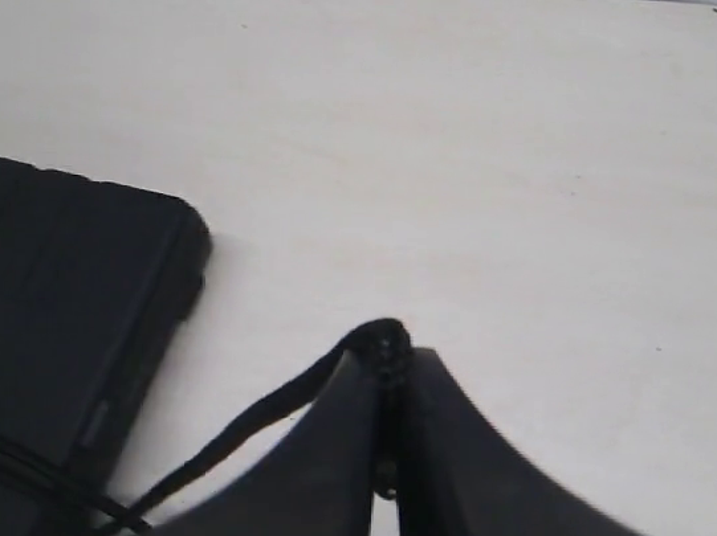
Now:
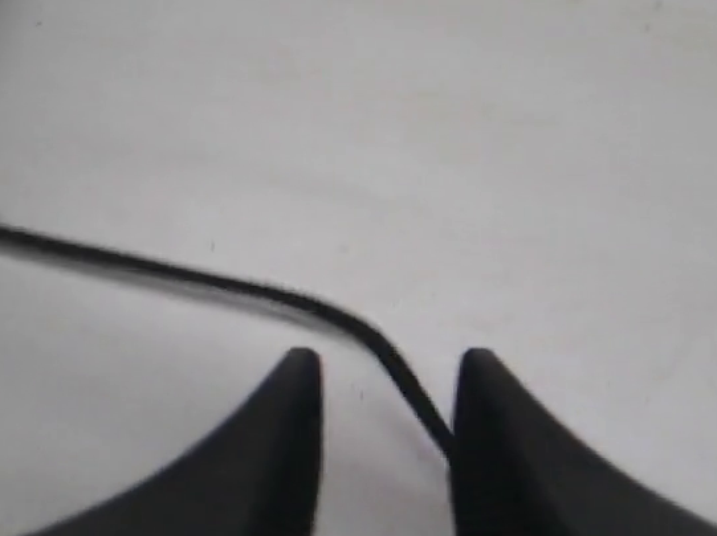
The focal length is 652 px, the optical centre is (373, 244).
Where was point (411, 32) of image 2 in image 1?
[418, 218]
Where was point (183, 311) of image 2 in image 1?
hidden
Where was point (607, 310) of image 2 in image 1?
[578, 381]
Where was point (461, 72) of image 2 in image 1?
[455, 239]
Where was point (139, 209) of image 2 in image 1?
[265, 364]
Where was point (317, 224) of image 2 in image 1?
hidden
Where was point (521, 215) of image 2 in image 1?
[512, 327]
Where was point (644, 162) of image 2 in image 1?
[583, 280]
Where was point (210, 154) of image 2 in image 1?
[303, 320]
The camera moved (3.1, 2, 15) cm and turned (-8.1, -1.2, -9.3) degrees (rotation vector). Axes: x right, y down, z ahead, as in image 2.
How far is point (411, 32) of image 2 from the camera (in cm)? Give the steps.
Same point in image 1: (418, 218)
Lens distortion: small
Without the rotation = (418, 218) rotated by (8.1, 1.2, 9.3) degrees = (444, 134)
Disparity in y = 134 − 32 = 102 px
Pixels from centre = 134 − 244 = -110 px
Depth = (focal length × move down − pixels from centre × move ahead) ÷ disparity = (652 × 2 − (-110) × 15) ÷ 102 = (1304 − (-1650)) ÷ 102 = 2954 ÷ 102 = 29.0 cm
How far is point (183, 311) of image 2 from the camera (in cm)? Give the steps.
Same point in image 1: hidden, so can't triangulate
Depth by eye ≈ 26.4 cm
